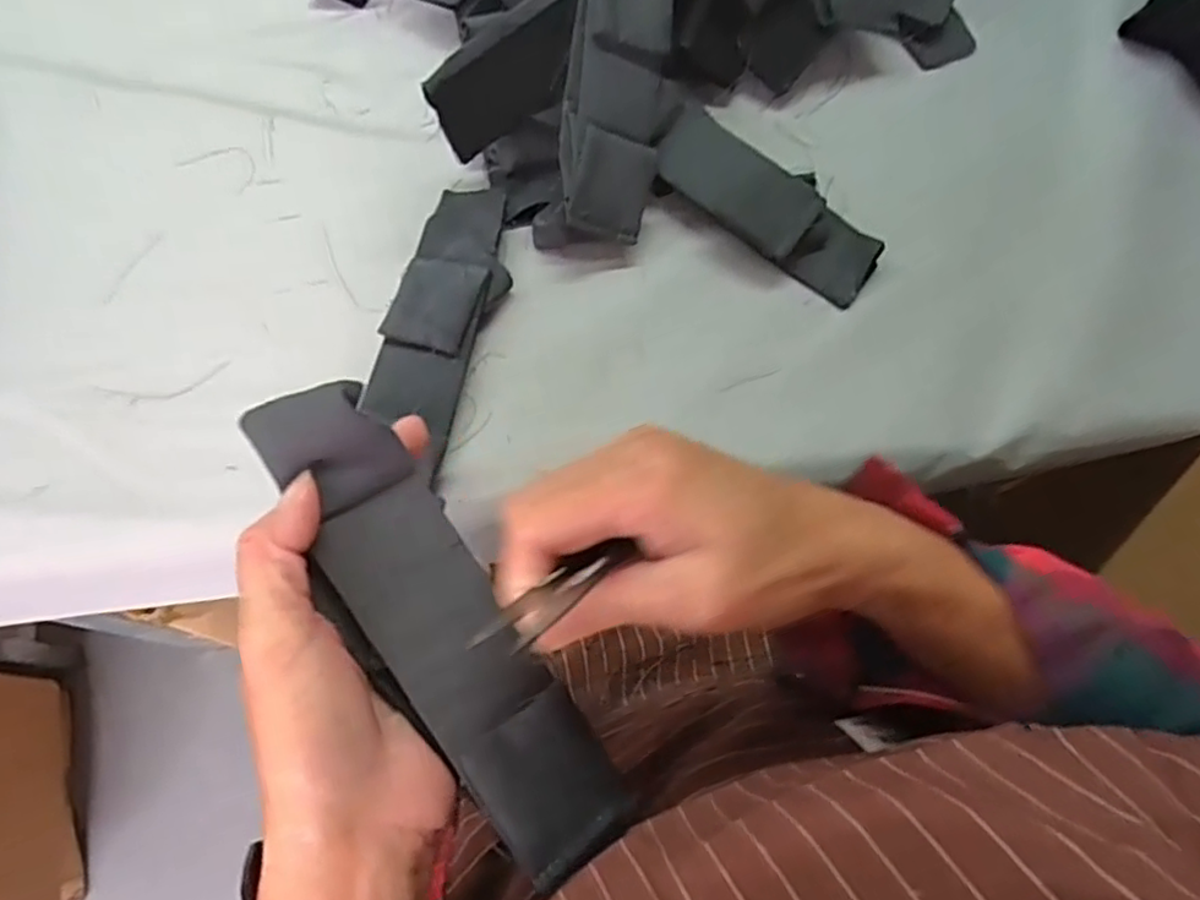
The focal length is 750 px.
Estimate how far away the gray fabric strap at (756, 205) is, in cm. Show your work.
Endpoints: (668, 130), (868, 277)
Actual size ~ 14.3 cm
Apparent size = sqrt((868 - 668)**2 + (277 - 130)**2) = 248 px
Distance = focal length * actual size / apparent size = 750 * 14.3 / 248 = 43.2 cm
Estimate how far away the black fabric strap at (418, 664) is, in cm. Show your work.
Endpoints: (277, 397), (584, 865)
Actual size ~ 19.1 cm
Apparent size = sqrt((584 - 277)**2 + (865 - 397)**2) = 560 px
Distance = focal length * actual size / apparent size = 750 * 19.1 / 560 = 25.6 cm
